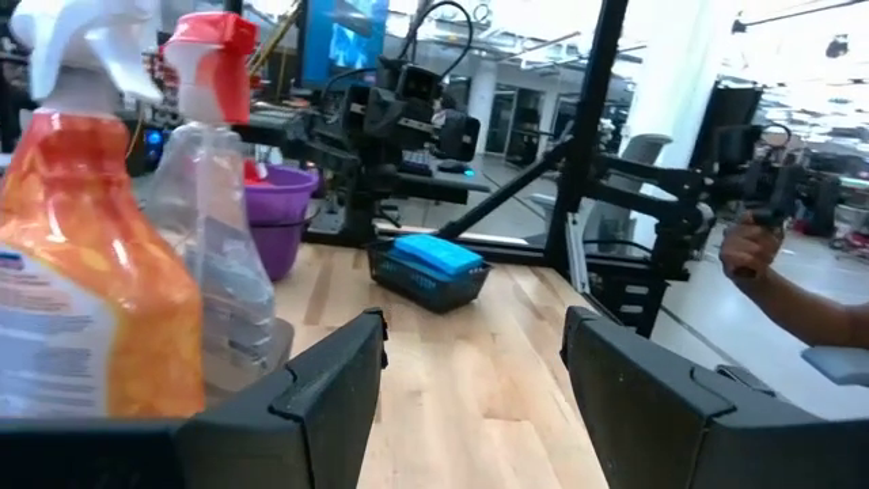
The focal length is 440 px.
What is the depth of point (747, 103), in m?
3.687
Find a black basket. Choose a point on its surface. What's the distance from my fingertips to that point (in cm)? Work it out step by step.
Where the fingertips would meet: pixel (478, 326), depth: about 11.0 cm
Black basket: pixel (439, 294), depth: about 54.6 cm
Ahead = object depth - fingertip depth = 54.6 - 11.0 = 43.6 cm
Right of the fingertips: about -0.9 cm
Down from the fingertips: about 3.7 cm
Straight-line distance = sqrt(ahead^2 + right^2 + down^2) = sqrt(43.6^2 + (-0.9)^2 + 3.7^2) = 43.8 cm
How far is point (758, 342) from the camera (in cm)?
279.2
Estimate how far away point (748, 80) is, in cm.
449.8
